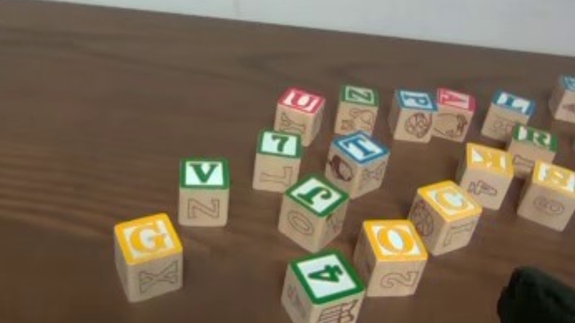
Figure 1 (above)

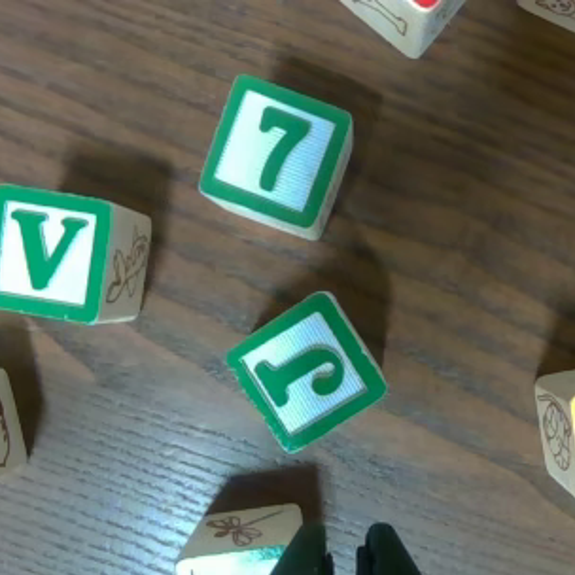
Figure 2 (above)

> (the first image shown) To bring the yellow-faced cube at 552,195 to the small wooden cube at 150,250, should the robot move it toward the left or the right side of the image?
Left
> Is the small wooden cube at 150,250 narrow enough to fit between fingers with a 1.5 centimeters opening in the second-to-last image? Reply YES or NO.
NO
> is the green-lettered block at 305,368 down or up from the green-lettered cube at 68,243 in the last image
Down
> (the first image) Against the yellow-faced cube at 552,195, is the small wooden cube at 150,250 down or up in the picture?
Down
